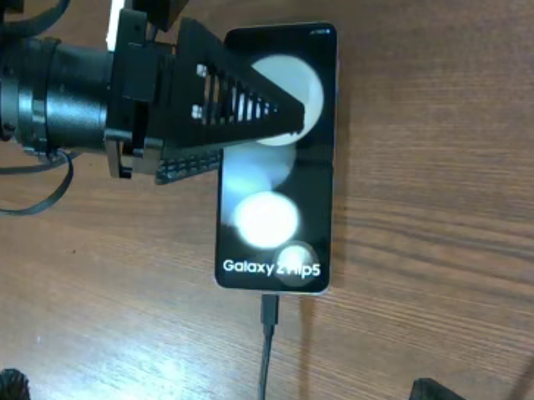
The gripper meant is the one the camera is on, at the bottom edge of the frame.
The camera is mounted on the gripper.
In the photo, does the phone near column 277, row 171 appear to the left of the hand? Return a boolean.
False
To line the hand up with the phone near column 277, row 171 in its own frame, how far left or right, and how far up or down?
Right 3.3 cm / down 2.4 cm
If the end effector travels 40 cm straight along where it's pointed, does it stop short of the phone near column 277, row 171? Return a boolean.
False
